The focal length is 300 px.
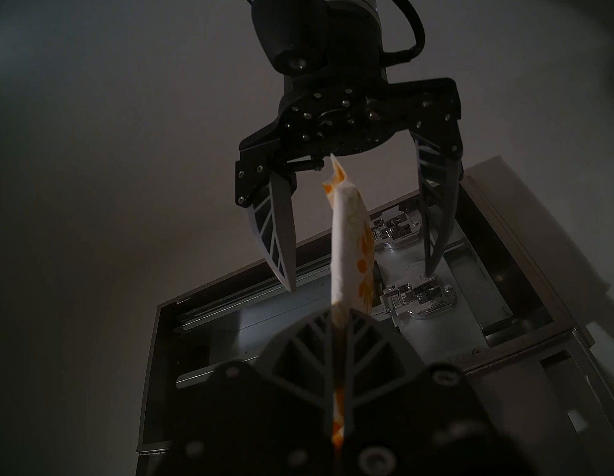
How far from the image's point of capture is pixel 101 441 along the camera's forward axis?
1.948 feet

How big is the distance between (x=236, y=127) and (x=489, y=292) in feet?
1.962

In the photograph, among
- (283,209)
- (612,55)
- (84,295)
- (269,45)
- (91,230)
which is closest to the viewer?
(269,45)

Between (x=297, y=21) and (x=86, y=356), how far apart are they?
39.73 inches

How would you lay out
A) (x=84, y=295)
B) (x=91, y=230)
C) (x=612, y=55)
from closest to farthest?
1. (x=612, y=55)
2. (x=91, y=230)
3. (x=84, y=295)

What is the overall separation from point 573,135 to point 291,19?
0.605m

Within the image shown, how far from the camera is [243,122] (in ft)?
2.204

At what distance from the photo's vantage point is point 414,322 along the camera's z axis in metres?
0.391

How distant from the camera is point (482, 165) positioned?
1.720 feet

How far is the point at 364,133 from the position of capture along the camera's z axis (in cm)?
18.0

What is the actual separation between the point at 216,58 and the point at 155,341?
56.9cm

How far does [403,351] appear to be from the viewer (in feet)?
0.288

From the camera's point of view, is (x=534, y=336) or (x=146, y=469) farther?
(x=146, y=469)

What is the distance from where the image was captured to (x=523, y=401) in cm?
27.4

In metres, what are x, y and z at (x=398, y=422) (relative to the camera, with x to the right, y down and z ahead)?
(0.019, 0.041, 0.062)

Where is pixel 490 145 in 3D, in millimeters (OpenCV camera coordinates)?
(360, -182, 540)

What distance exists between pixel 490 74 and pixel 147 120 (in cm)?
78.9

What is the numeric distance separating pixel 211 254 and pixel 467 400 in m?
0.755

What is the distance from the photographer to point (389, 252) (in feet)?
1.539

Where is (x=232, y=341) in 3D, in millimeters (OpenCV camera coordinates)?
(-158, 217, 641)

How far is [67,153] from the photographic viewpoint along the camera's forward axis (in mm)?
680

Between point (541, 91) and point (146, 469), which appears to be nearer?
point (146, 469)
